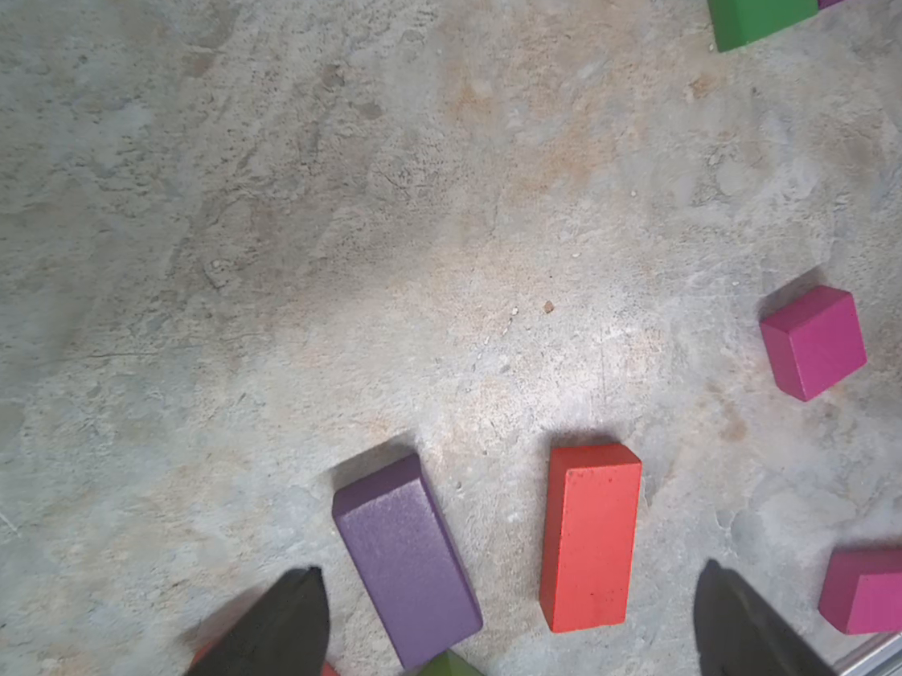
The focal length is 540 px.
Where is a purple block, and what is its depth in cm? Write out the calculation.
Location: (387, 518)
Opposite edges: (369, 474), (450, 647)
Apparent size = √((450 − 369)² + (647 − 474)²) = 191 px
Real size ≈ 6.1 cm
Distance = focal length × real size ÷ apparent size = 540 × 6.1 ÷ 191 = 17.2 cm
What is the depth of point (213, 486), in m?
0.162
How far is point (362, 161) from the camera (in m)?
0.157
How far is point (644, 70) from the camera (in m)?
0.175
